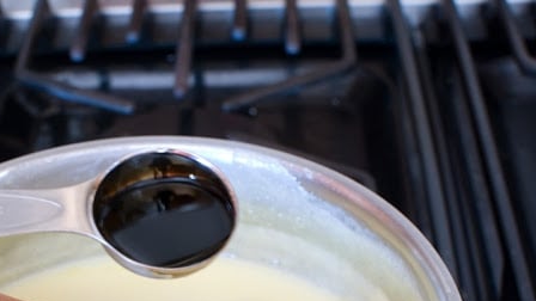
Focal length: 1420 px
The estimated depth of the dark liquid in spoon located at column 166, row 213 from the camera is five hundred fifteen millimetres.
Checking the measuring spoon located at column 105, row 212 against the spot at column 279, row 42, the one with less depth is the measuring spoon located at column 105, row 212.
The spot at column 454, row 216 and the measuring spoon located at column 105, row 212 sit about one hundred forty-four millimetres from each other.
